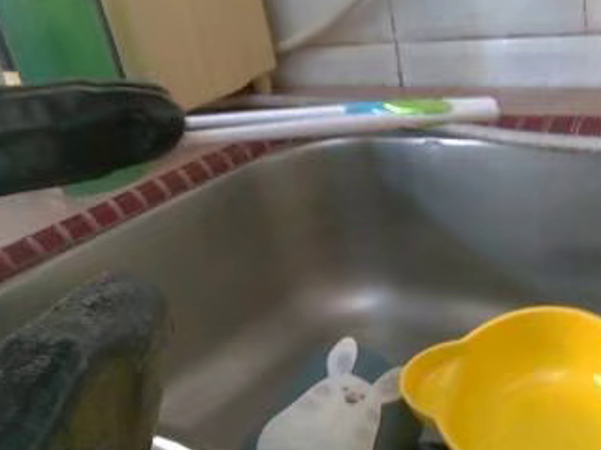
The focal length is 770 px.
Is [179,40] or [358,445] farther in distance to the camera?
[179,40]

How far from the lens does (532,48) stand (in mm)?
544

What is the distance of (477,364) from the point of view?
0.412 m

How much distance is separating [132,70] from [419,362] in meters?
0.306

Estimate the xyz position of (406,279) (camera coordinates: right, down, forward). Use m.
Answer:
(0.082, 0.042, 0.577)

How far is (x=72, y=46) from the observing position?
49.7cm

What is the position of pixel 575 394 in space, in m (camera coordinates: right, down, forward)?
(0.145, 0.089, 0.387)

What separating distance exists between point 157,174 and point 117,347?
1.542 ft

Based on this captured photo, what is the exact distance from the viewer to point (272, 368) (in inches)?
22.20

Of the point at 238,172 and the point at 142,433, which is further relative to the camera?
the point at 238,172

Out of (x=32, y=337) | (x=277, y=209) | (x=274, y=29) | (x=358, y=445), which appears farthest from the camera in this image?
(x=274, y=29)

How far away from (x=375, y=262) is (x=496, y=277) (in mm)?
100

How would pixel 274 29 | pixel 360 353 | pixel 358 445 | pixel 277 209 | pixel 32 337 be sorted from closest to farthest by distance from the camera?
pixel 32 337
pixel 358 445
pixel 360 353
pixel 277 209
pixel 274 29

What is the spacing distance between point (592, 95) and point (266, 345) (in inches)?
11.55

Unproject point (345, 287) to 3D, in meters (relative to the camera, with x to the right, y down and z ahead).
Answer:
(0.037, 0.049, 0.598)

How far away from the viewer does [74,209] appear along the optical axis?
19.91 inches

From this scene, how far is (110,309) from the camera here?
86 mm

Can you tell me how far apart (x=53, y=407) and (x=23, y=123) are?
0.184m

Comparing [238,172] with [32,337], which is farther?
[238,172]

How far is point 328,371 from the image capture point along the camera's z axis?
1.361ft

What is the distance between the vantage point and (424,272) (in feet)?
1.857

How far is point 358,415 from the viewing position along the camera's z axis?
1.270ft

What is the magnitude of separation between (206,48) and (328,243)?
0.609ft
